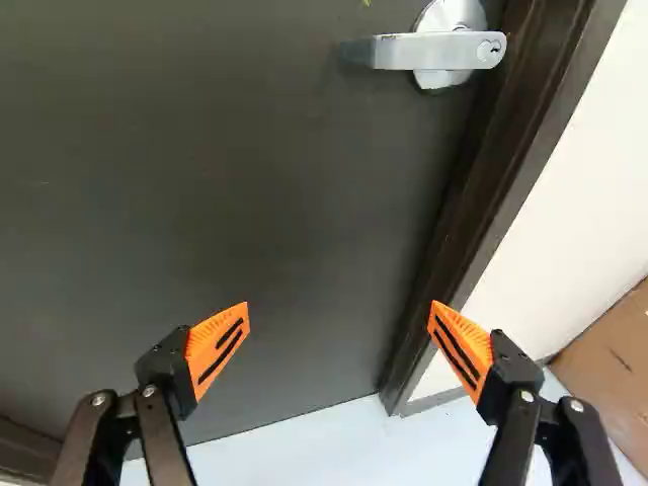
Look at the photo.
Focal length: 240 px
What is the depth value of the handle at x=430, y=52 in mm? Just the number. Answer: 195
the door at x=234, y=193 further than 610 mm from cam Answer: no
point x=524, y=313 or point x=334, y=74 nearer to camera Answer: point x=334, y=74
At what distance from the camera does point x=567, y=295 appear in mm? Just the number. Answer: 566
